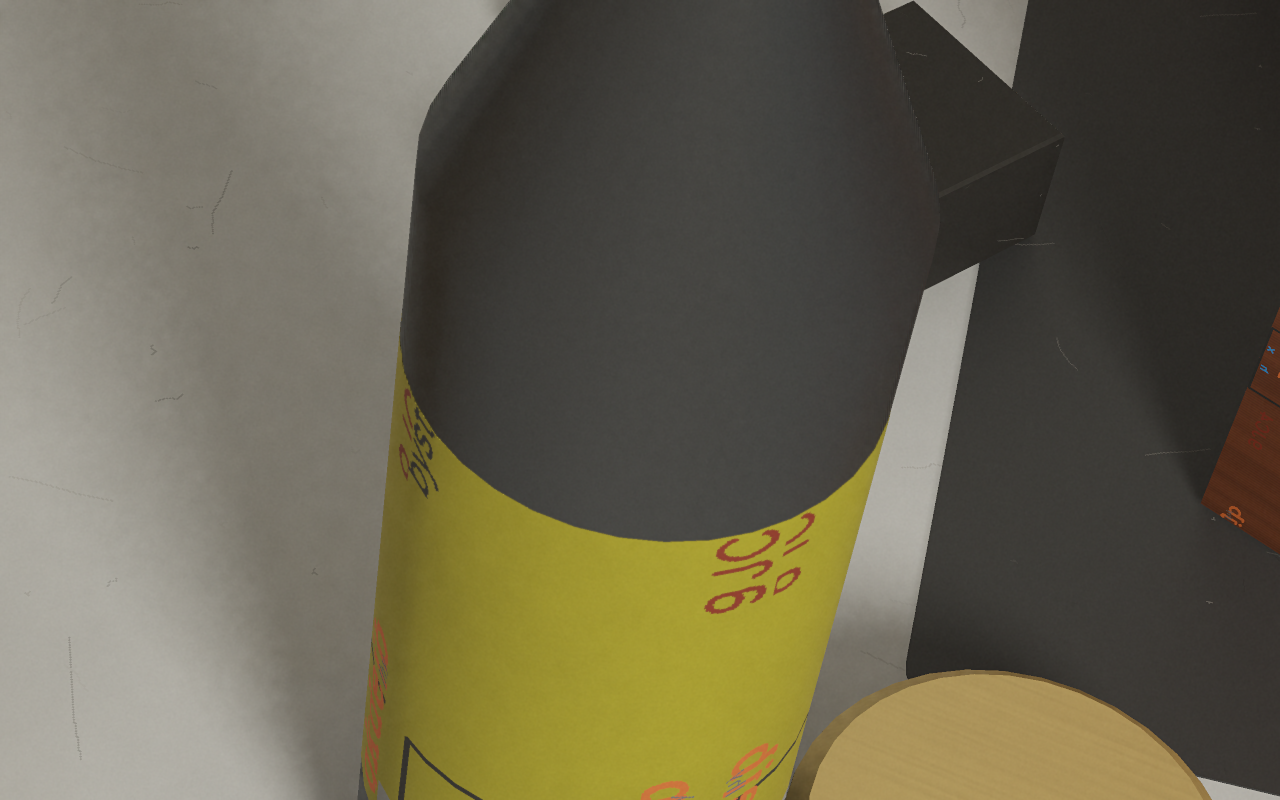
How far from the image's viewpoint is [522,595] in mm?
460

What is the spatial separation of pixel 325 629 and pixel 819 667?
0.456ft

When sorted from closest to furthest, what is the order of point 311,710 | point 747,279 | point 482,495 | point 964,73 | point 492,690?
point 747,279, point 482,495, point 492,690, point 311,710, point 964,73

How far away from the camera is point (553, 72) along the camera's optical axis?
409 millimetres

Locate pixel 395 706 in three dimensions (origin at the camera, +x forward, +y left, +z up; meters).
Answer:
(0.508, 0.040, -0.051)

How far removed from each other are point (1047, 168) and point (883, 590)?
11.4 cm

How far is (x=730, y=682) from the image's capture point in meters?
0.477

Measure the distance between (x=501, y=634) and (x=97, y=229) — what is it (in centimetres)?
24.2

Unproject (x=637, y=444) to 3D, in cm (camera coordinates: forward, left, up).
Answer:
(42.8, 0.0, -0.6)

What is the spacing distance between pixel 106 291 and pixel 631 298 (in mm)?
278

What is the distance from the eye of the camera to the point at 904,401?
67.3 centimetres

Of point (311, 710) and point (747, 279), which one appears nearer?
point (747, 279)

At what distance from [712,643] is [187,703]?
0.166 meters

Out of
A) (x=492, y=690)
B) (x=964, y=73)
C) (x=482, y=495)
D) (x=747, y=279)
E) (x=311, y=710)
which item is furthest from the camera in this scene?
(x=964, y=73)

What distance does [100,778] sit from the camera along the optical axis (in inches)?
22.98

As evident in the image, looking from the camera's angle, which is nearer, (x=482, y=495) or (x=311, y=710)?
(x=482, y=495)

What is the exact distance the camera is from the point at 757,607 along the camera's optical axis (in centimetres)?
46.4

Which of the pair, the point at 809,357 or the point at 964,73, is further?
the point at 964,73

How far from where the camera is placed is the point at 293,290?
67.3 cm

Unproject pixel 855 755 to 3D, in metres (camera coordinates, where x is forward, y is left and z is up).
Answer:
(0.565, -0.040, -0.065)

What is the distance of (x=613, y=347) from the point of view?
0.416 metres

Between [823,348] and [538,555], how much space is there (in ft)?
0.190

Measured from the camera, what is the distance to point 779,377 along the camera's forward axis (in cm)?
42.2
